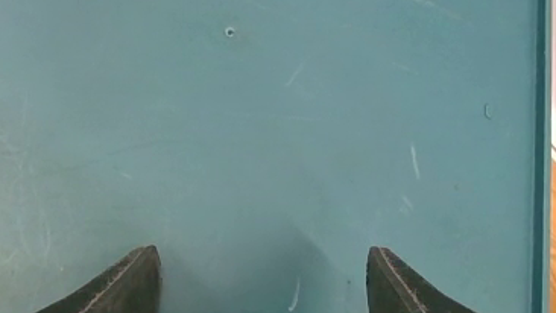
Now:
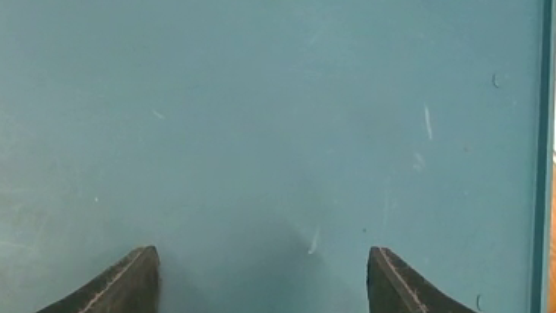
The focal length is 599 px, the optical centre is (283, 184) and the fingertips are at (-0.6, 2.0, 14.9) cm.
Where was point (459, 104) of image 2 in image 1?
[448, 137]
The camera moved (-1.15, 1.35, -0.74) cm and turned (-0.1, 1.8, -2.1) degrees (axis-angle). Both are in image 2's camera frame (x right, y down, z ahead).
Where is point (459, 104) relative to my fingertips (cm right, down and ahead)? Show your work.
Same point in image 1: (448, 137)
Lens distortion: small
Corrected for the turn = (448, 137) rotated by (0.1, -1.8, 2.1) degrees = (430, 142)
Shift in y = 142 - 104 = 38 px
Pixels from centre = 142 - 184 = -42 px
Depth = (focal length * move down - pixels from centre * move ahead) / shift = (599 * 1.35 - (-42) * (-0.74)) / 38 = (808.65 - 31.08) / 38 = 777.57 / 38 = 20.5 cm
Right of the camera = (x - centre x) * depth / focal length = (459 - 283) * 20.5 / 599 = 6.0 cm
Down from the camera = (y - centre y) * depth / focal length = (104 - 184) * 20.5 / 599 = -2.7 cm
Offset = (right, down, depth) - fingertips = (6.0, -2.7, 20.5) - (-0.6, 2.0, 14.9) = (6.6, -4.7, 5.6) cm
If I closed now, would that point be between the fingertips? no
